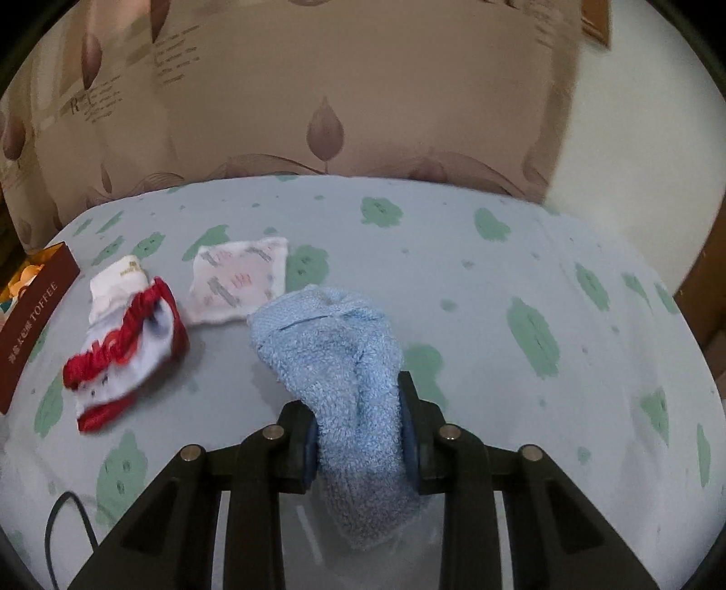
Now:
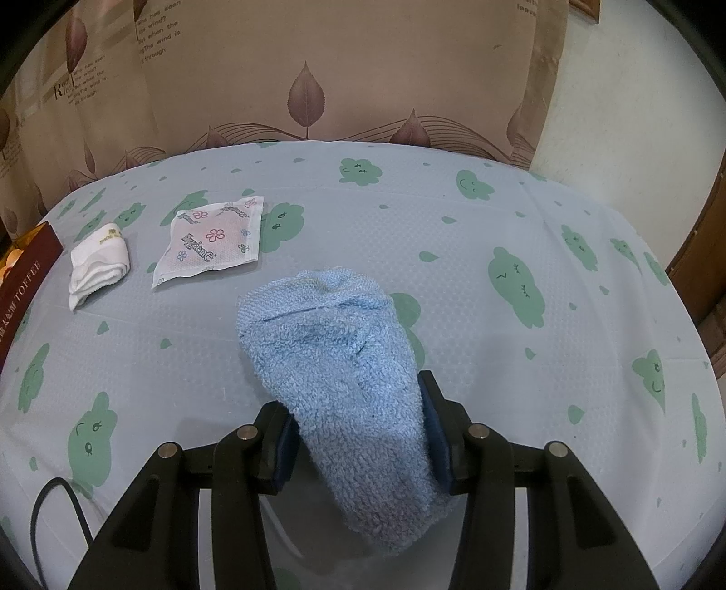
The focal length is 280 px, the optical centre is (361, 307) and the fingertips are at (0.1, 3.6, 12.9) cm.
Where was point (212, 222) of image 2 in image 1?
[237, 265]
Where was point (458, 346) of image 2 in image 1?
[477, 395]
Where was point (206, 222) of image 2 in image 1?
[231, 265]
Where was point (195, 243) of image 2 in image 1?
[221, 287]
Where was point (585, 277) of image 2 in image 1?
[597, 318]
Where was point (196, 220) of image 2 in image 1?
[220, 263]
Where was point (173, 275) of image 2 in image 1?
[199, 320]
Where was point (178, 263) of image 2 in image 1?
[204, 307]
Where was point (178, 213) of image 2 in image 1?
[200, 250]
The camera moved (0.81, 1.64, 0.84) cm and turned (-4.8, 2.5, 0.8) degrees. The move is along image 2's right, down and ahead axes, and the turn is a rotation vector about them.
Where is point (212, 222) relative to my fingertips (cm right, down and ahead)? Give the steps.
Match in image 1: (237, 265)
Lens distortion: too large to triangulate
Estimated depth: about 19.1 cm
Right of the camera: about -11.8 cm
Down from the camera: about -6.7 cm
Offset = (right, down, depth) - fingertips = (-11.8, -6.7, 19.1) - (0.1, 3.6, 12.9) = (-11.9, -10.3, 6.2) cm
Between the fingers? no
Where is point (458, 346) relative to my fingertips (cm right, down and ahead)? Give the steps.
Match in image 1: (477, 395)
Lens distortion: too large to triangulate
Estimated depth: about 14.1 cm
Right of the camera: about 5.1 cm
Down from the camera: about 2.1 cm
Offset = (right, down, depth) - fingertips = (5.1, 2.1, 14.1) - (0.1, 3.6, 12.9) = (5.0, -1.5, 1.2) cm
Between the fingers? no
